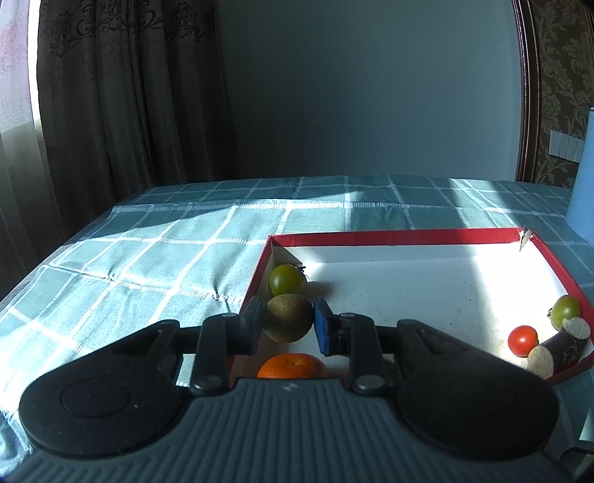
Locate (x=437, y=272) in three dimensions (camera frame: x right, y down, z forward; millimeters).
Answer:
(152, 37, 256)

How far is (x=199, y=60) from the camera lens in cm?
97.8

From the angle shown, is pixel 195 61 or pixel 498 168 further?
pixel 195 61

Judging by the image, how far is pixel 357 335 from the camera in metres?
0.09

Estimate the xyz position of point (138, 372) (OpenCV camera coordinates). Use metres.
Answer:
(-0.040, 0.036, 0.059)

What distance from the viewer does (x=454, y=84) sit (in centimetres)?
76.9

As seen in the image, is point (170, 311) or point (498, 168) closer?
point (170, 311)

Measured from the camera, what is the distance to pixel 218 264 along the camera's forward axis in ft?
1.00

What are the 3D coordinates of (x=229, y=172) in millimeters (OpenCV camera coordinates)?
(-291, -305, 1290)

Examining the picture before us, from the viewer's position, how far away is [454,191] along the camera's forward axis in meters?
0.45

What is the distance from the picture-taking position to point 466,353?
66mm

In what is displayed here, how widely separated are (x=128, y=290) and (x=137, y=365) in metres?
0.26

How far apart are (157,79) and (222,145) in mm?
491

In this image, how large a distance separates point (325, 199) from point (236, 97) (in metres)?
0.94

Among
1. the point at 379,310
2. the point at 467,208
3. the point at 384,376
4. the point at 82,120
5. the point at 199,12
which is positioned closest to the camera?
the point at 384,376

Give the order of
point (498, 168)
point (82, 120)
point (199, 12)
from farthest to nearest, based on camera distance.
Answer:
point (199, 12) → point (498, 168) → point (82, 120)

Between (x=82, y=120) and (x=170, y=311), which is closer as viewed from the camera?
(x=170, y=311)

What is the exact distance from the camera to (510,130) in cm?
72.8

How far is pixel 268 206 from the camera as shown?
43.8cm

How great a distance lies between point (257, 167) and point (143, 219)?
87.2 centimetres

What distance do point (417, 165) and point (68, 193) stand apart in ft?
4.03

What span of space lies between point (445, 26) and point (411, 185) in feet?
2.54

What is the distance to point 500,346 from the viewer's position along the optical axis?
166 mm
